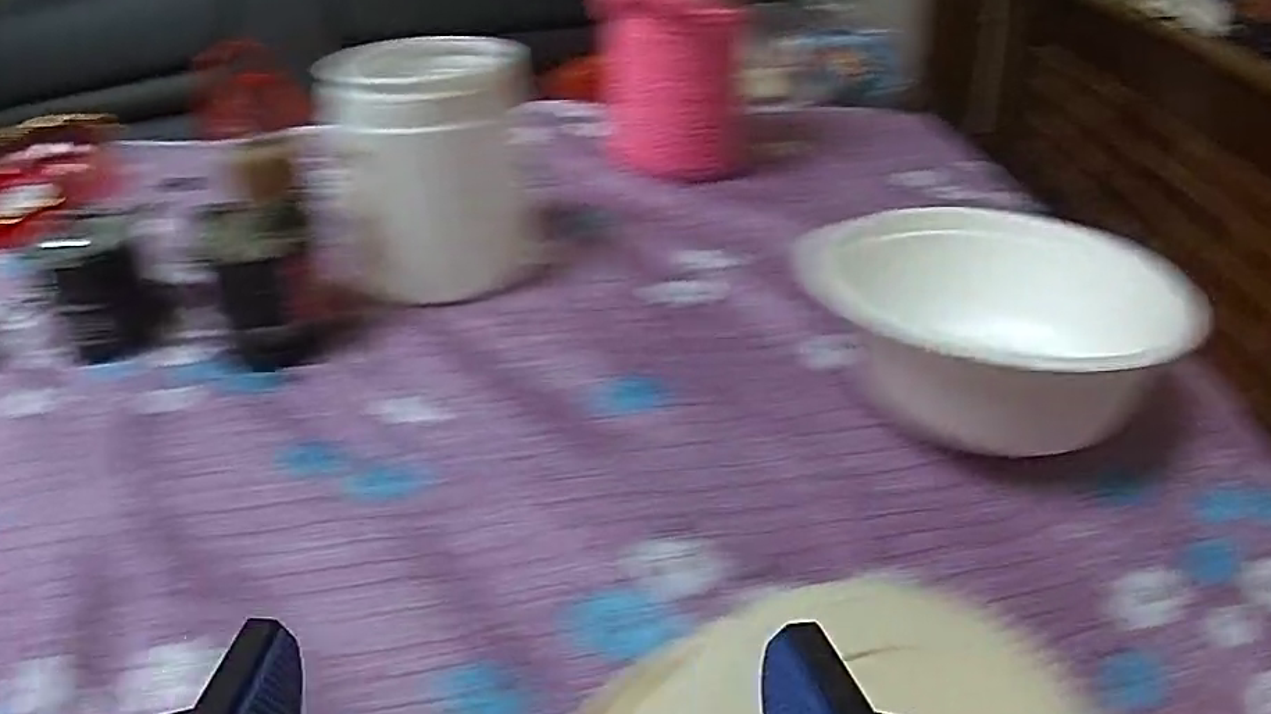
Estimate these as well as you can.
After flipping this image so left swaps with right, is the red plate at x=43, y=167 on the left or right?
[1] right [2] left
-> 1
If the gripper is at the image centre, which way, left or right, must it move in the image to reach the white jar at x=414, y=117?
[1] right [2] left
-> 2
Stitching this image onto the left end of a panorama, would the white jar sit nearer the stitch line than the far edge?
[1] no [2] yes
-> 1
